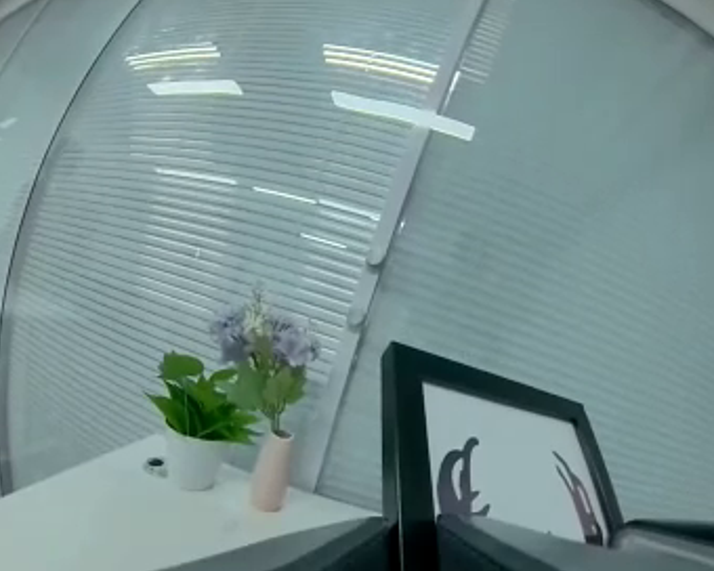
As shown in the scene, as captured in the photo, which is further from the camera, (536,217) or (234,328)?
(536,217)

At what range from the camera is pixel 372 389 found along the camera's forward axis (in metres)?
0.53

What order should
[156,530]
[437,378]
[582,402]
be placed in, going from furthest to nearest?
[582,402] > [156,530] > [437,378]

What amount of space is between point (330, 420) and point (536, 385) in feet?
1.23

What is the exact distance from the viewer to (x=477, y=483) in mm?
110

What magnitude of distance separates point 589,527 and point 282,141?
72.3 cm

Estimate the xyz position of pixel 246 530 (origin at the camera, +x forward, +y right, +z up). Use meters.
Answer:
(0.341, -0.165, -0.316)

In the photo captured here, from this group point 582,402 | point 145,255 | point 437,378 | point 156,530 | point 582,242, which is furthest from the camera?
point 145,255

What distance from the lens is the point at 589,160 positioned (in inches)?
21.50

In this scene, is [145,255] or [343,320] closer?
[343,320]

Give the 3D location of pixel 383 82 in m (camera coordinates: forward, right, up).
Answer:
(0.634, 0.041, 0.421)

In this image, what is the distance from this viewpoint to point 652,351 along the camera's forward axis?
453 mm

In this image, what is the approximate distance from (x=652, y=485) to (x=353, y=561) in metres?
0.76

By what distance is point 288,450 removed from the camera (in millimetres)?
416

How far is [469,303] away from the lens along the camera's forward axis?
1.738ft

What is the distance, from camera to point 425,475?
0.353 ft

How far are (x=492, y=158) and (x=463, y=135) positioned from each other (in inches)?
2.85

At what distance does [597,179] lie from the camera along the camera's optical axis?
21.11 inches

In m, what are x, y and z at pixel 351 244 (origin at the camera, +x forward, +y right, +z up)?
(0.572, -0.010, 0.072)

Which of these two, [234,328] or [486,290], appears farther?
[486,290]

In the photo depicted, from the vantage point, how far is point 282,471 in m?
0.41

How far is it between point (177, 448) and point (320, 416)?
234 millimetres

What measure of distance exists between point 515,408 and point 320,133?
62.6 cm
